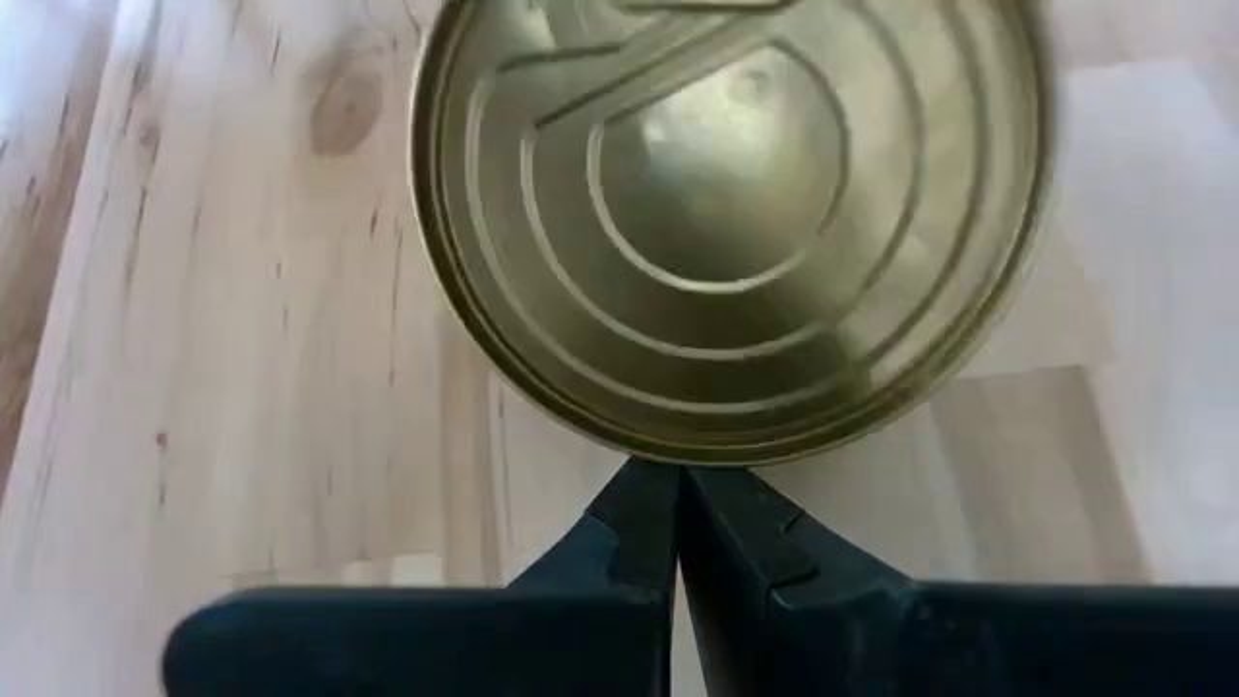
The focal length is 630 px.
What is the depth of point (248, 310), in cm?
13.5
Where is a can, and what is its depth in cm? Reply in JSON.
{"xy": [728, 181], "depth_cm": 8.8}
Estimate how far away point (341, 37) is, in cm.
16.3
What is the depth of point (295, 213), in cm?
14.3
